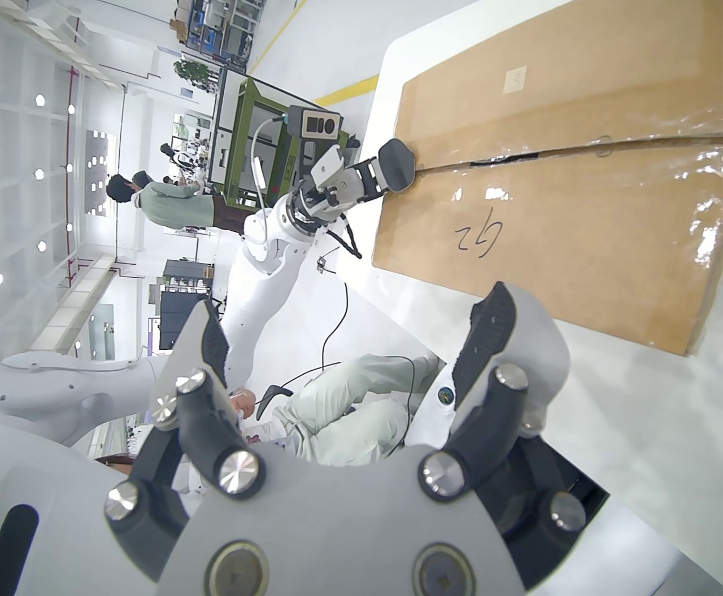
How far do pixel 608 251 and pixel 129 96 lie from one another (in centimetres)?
776.1

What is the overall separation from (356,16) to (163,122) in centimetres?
530.5

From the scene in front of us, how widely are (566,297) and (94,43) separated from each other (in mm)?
8002

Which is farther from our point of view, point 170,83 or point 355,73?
point 170,83

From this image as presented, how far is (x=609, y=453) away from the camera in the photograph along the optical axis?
27.1cm

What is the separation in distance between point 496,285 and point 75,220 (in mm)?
7937

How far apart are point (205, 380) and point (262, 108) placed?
2.047 metres

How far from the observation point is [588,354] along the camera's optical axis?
0.296 metres

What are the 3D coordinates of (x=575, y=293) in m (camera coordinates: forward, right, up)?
(0.178, 0.159, -0.002)

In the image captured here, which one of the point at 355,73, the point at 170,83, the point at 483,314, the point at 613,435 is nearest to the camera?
the point at 483,314

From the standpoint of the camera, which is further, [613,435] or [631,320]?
[613,435]

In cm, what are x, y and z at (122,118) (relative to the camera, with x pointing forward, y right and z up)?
(510.6, -463.6, 350.8)

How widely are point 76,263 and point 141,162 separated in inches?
101.50

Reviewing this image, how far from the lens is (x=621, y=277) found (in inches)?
6.17

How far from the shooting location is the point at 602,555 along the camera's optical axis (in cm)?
40.1

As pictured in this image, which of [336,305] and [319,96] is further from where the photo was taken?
[319,96]

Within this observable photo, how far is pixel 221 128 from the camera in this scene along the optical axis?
174.5 centimetres

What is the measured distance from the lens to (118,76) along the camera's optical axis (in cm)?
486.9

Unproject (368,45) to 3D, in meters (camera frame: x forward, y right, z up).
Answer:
(1.929, 0.144, 1.866)

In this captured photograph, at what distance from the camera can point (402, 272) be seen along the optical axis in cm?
33.3

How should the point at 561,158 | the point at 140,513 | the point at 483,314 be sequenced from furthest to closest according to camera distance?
the point at 561,158 > the point at 483,314 > the point at 140,513

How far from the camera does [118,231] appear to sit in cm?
546.5

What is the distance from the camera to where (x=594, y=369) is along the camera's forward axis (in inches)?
11.44
